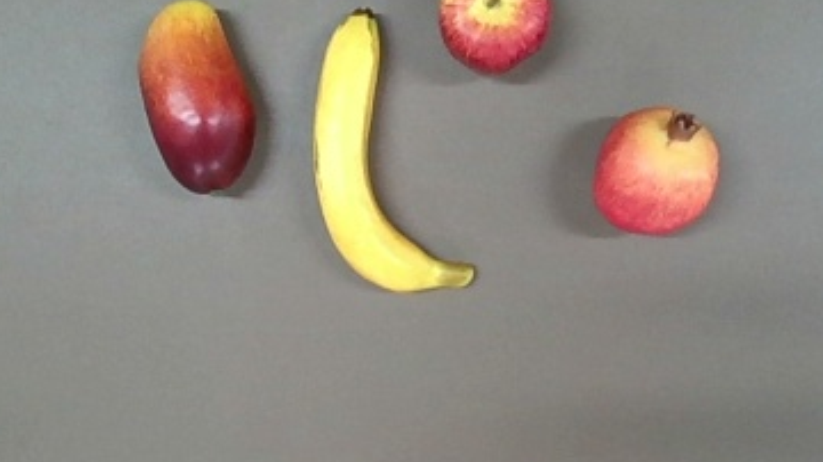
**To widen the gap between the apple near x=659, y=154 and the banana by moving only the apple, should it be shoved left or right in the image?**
Right.

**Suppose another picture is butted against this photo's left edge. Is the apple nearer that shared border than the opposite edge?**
No.

